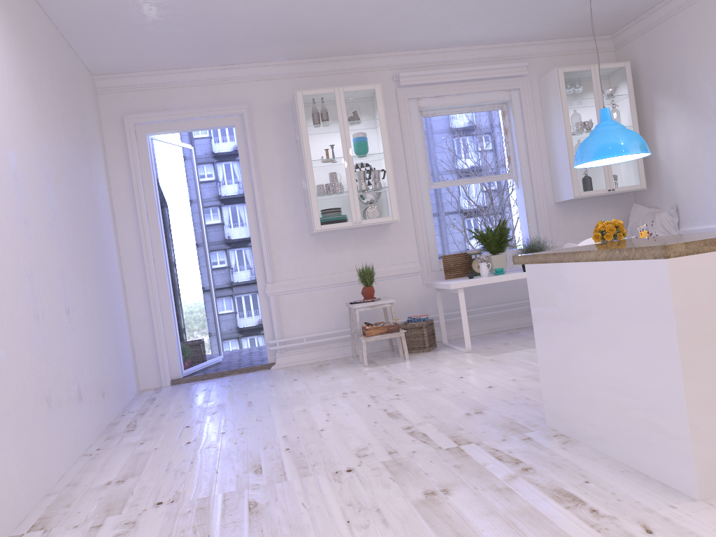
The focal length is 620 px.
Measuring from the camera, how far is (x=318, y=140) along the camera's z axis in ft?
18.7

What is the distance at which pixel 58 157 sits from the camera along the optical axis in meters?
4.12

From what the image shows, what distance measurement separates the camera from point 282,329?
603cm

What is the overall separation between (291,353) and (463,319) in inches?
68.4

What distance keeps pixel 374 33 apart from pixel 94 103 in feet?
8.50

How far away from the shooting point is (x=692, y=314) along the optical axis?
2.03 metres

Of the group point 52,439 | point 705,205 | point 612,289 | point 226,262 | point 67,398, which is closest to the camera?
point 612,289

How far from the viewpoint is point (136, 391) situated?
5.62 m

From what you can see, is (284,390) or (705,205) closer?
(284,390)

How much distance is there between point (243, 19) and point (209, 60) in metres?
0.94

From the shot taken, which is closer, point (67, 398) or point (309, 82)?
point (67, 398)

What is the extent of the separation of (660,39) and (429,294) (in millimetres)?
3330

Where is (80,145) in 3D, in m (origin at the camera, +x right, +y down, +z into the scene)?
(-2.15, -0.96, 4.81)

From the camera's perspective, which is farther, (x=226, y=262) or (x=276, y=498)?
(x=226, y=262)

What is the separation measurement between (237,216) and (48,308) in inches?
231

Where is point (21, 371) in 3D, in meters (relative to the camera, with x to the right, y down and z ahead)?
(-1.60, 0.49, 2.95)

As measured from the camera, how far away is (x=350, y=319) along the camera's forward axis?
5914 millimetres

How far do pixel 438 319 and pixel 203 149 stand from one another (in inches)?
188

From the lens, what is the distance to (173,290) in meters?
6.15

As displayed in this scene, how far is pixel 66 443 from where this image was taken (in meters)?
3.46

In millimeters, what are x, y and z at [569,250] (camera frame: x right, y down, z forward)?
(941, -79, 2759)

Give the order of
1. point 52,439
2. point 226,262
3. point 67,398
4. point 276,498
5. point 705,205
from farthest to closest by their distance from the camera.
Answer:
point 226,262
point 705,205
point 67,398
point 52,439
point 276,498

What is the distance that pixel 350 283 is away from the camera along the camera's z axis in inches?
242
